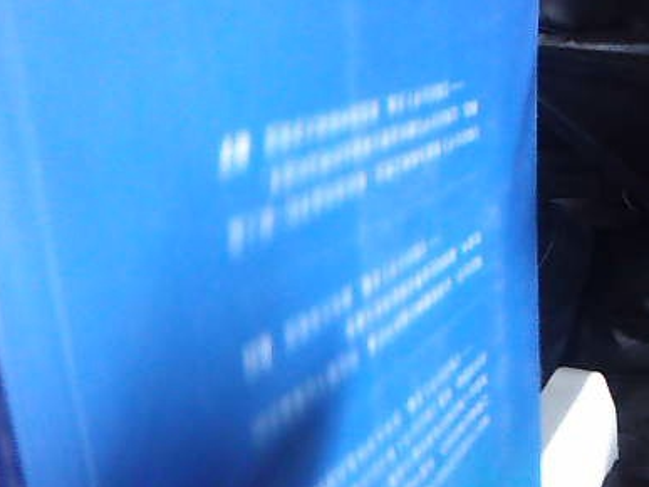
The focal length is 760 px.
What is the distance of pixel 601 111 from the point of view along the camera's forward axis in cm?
20.2

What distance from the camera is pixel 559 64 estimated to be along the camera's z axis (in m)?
0.204

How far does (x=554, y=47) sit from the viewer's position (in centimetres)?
20.3

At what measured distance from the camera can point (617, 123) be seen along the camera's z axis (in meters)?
0.201

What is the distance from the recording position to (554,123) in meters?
0.206
